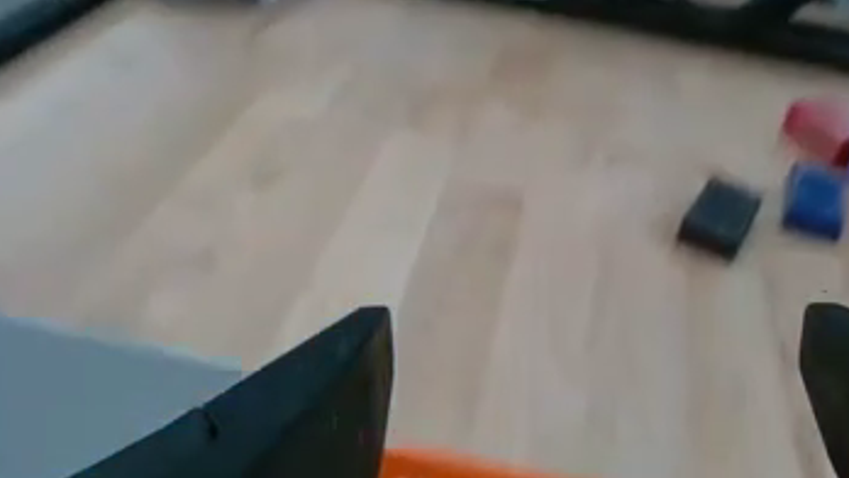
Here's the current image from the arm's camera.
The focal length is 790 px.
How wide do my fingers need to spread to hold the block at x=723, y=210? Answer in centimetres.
approximately 3.4 cm
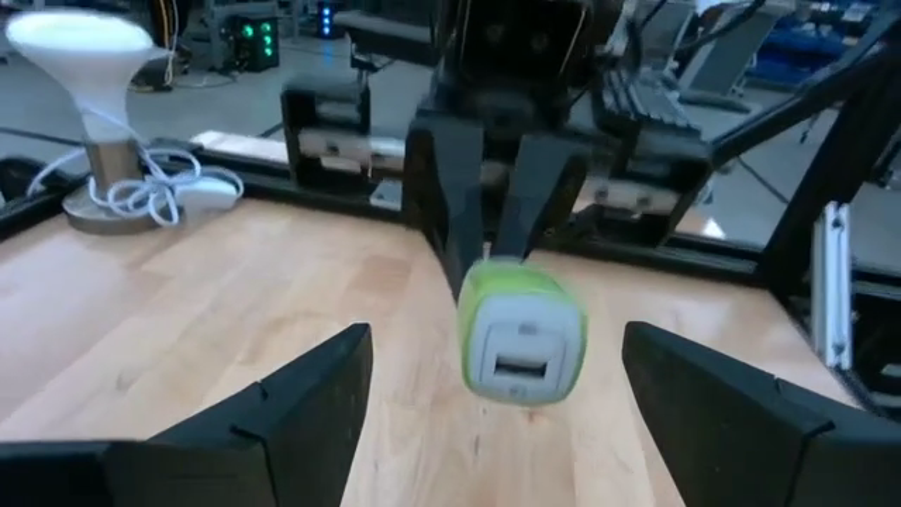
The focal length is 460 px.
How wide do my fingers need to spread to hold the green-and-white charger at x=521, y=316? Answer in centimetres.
approximately 3.0 cm
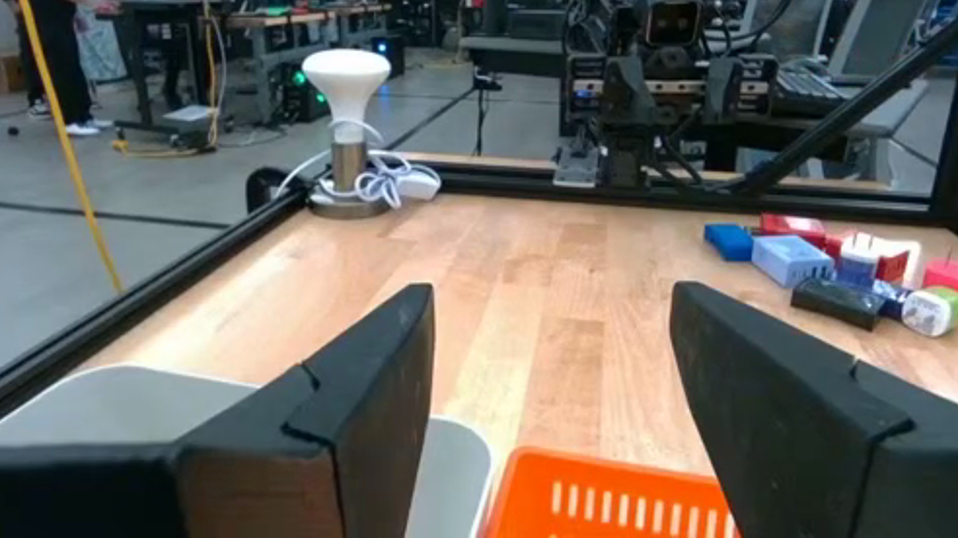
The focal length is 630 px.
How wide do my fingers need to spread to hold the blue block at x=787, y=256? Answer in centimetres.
approximately 6.6 cm
